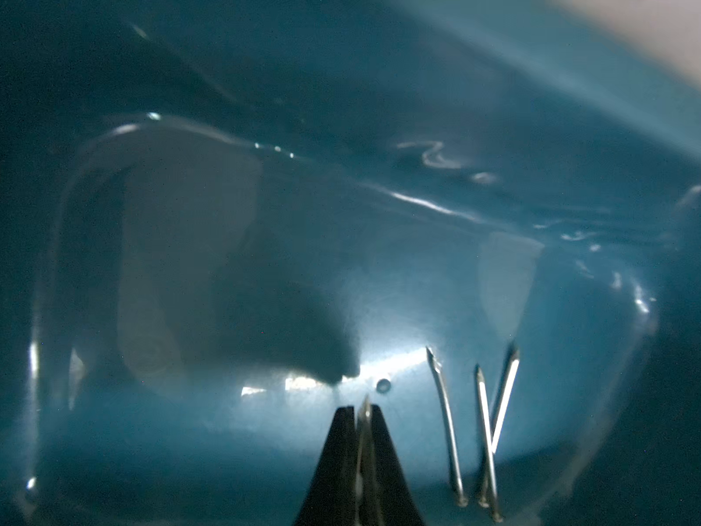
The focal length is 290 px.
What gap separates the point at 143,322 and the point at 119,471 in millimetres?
51

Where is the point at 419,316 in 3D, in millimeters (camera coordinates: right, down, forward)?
(23, 17, 100)

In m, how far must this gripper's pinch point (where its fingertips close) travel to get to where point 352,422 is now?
0.01

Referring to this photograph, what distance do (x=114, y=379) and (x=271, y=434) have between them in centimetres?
5.0

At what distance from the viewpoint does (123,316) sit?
0.08m

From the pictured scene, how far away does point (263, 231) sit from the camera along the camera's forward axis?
3.28 inches

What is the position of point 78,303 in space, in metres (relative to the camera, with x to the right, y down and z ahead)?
(-0.071, 0.010, 0.079)

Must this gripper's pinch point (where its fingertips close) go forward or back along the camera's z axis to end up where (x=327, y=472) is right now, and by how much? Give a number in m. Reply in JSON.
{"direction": "back", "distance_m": 0.028}

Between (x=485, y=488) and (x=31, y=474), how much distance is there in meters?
0.17

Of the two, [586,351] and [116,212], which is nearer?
[116,212]

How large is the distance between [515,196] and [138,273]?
112mm

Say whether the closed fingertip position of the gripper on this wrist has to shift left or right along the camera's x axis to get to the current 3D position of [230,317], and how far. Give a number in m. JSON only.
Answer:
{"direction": "left", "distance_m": 0.038}

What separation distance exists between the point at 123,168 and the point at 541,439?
0.598 feet

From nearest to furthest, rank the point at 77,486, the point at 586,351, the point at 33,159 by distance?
the point at 33,159 → the point at 77,486 → the point at 586,351

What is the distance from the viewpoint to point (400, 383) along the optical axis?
108mm

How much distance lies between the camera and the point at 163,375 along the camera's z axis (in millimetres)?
90

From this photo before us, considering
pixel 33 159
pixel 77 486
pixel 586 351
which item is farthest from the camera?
pixel 586 351

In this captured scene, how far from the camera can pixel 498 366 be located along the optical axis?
115 mm

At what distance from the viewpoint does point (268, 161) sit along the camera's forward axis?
7.8 centimetres

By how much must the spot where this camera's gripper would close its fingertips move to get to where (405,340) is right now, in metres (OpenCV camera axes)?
(0.017, -0.023, 0.006)

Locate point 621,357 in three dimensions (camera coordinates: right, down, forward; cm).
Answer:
(11.3, 3.7, 12.1)

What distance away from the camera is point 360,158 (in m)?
0.08

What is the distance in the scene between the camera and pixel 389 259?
91mm

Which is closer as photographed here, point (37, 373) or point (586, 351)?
point (37, 373)

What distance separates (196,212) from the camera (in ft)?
0.26

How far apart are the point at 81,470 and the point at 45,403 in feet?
0.08
